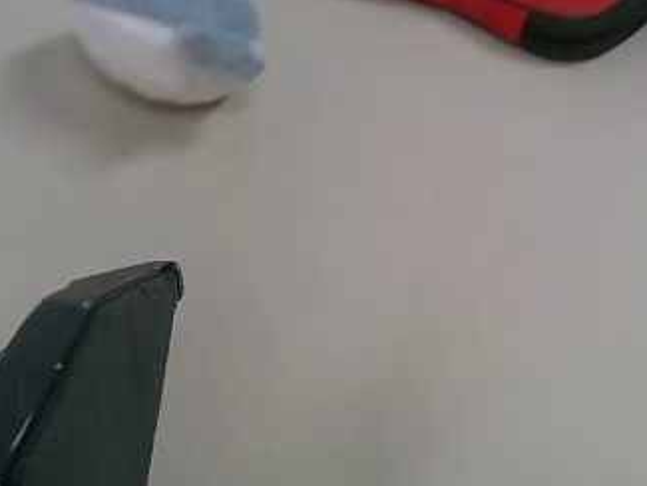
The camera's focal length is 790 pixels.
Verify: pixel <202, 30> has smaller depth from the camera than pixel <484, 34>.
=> yes
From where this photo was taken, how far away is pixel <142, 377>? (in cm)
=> About 9.0 cm from the camera.
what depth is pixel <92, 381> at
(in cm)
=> It's 7.4 cm away.
